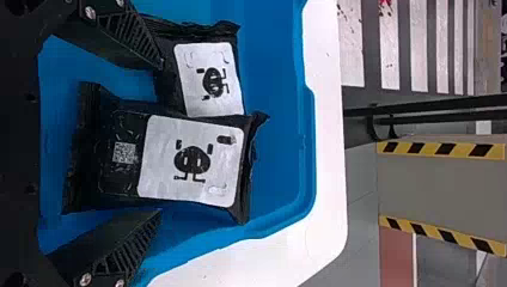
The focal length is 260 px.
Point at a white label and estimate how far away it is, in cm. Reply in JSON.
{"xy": [205, 59], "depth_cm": 20.6}
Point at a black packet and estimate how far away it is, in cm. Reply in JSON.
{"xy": [112, 120], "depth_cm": 16.9}
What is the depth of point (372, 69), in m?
2.15
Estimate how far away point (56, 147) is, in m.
0.18
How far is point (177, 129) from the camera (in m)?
0.17
